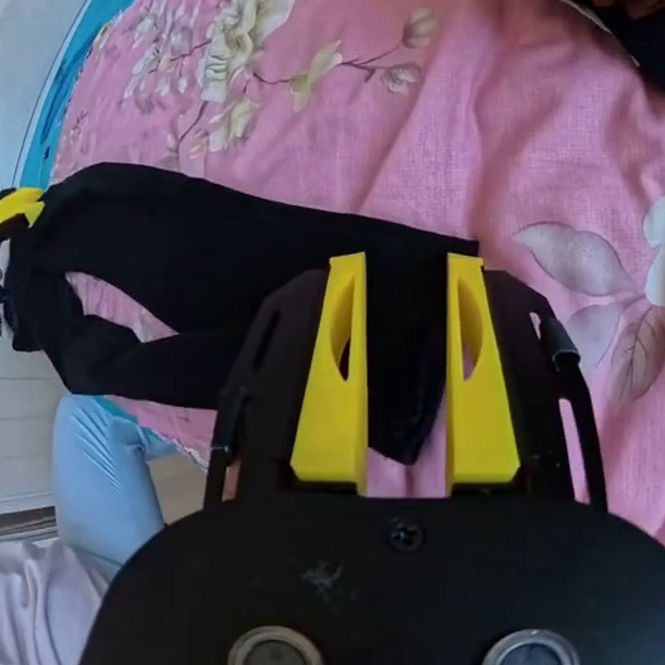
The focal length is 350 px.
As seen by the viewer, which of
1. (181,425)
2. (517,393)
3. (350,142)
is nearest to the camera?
(517,393)

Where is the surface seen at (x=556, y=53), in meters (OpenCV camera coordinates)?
(0.116, -0.147, 0.123)

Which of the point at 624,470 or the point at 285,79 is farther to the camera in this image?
the point at 285,79

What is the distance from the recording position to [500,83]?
141mm

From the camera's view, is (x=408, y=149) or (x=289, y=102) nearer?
(x=408, y=149)

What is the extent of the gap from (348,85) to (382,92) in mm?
32

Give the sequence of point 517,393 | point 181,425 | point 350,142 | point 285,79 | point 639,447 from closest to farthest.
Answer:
1. point 517,393
2. point 639,447
3. point 350,142
4. point 285,79
5. point 181,425

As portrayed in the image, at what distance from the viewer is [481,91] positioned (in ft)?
0.48

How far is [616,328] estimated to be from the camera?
12.7cm

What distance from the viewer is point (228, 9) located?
0.31 metres

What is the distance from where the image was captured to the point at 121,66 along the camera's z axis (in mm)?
484

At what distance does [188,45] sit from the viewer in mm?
358

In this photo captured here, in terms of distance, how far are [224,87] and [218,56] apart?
0.07 m

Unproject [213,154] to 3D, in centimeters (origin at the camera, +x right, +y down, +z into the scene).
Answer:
(-11.4, -15.3, 28.8)

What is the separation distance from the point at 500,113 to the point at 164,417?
38.7 centimetres

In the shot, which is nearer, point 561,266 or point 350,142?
point 561,266

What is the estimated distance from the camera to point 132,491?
0.55m

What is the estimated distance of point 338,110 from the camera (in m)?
0.20

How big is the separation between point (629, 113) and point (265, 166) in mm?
238

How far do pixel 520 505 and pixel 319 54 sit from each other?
0.29m

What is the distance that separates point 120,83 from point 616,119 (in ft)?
2.35

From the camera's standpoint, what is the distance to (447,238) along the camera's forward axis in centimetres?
15.7

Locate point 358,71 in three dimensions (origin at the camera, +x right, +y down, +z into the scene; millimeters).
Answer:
(10, -171, 193)
